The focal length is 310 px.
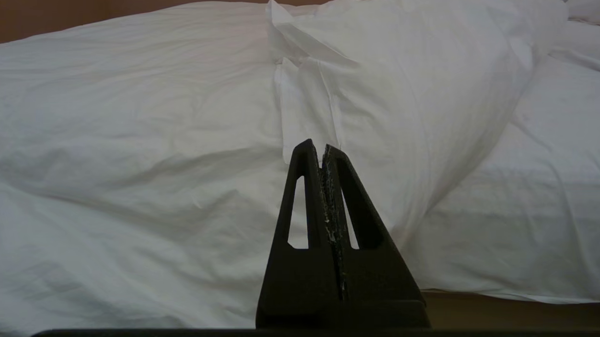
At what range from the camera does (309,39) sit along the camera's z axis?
0.47 meters

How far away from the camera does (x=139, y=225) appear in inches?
17.65

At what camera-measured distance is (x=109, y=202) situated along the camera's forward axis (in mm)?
444

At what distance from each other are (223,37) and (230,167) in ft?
1.85

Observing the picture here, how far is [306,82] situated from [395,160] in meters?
0.17

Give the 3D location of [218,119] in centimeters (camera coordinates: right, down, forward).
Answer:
(-11.9, -7.2, 45.5)

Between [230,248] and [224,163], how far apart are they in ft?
0.38

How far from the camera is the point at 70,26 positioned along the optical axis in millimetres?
2020

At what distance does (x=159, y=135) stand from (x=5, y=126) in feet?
0.80

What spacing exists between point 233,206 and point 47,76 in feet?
1.64

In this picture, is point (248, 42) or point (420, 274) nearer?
point (420, 274)

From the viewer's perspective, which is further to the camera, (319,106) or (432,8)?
(432,8)

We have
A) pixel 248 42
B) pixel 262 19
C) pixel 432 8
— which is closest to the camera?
pixel 432 8

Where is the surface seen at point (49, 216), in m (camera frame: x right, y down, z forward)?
(-0.378, 0.072, 0.462)

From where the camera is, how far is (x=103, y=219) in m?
0.46

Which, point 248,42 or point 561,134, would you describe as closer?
point 561,134

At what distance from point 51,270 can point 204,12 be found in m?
1.24

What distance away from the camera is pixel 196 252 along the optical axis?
0.43m

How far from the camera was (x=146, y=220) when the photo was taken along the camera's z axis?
0.44m

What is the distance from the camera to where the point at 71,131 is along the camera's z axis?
0.46 meters

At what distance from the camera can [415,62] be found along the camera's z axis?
420mm

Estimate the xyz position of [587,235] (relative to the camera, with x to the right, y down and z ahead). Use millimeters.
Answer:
(410, 95, 441)

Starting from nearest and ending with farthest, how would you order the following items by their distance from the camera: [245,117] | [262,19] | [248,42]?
[245,117] < [248,42] < [262,19]
